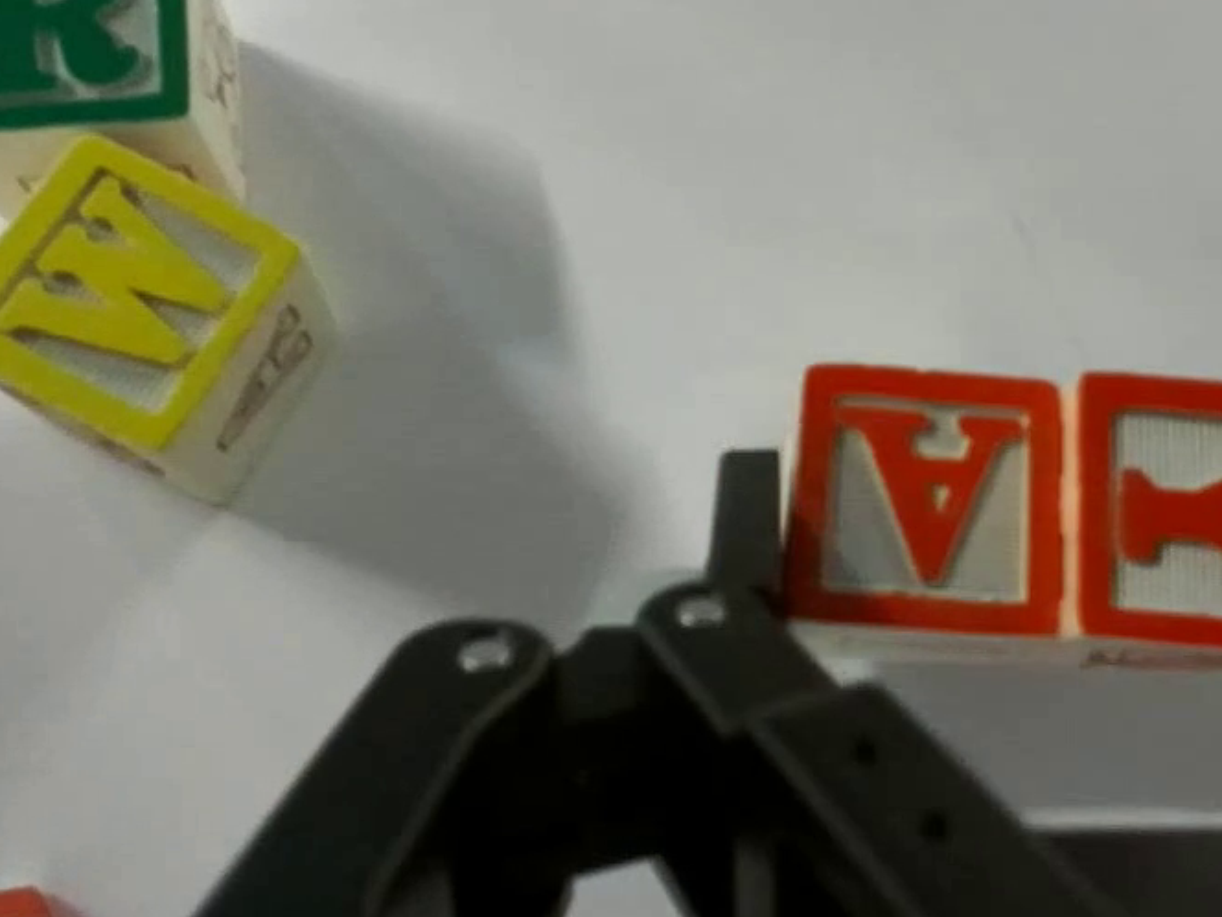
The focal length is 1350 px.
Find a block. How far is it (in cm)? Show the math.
Pixel: (142, 319)
Endpoints: (9, 225), (292, 407)
Apparent size = √((292 − 9)² + (407 − 225)²) = 336 px
Actual size ≈ 3.8 cm
Distance = focal length × actual size / apparent size = 1350 × 3.8 / 336 = 15.3 cm
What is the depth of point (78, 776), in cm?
16.2
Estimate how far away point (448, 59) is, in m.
0.199
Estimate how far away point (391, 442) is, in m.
0.180
